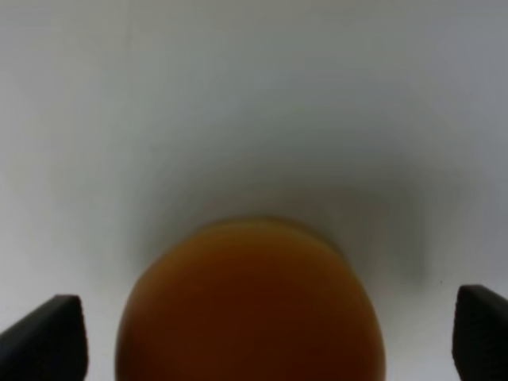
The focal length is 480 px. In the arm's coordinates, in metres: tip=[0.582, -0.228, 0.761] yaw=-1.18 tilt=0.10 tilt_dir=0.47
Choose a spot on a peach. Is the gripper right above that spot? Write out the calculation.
Peach: at (250, 306)
Spot straight below the gripper: (271, 317)
Error right in the picture ~ -0.005 m
Error up in the picture ~ 0.008 m
Picture right, in the arm's axes = (cos(yaw), sin(yaw)) = (cos(-1.18), sin(-1.18)) = (0.381, -0.925)
Picture up, in the arm's axes = (-sin(yaw), cos(yaw)) = (0.925, 0.381)
Move = error right * picture right + error up * picture up = -0.005 * (0.381, -0.925) + 0.008 * (0.925, 0.381) = (0.005, 0.008) m
Target = tip + move = (0.582, -0.228) + (0.005, 0.008) = (0.587, -0.220) m
Length of the move = sqrt(0.005**2 + 0.008**2) = 0.009 m
Lined up (within 0.02 m)? 0.009 < 0.02, so yes
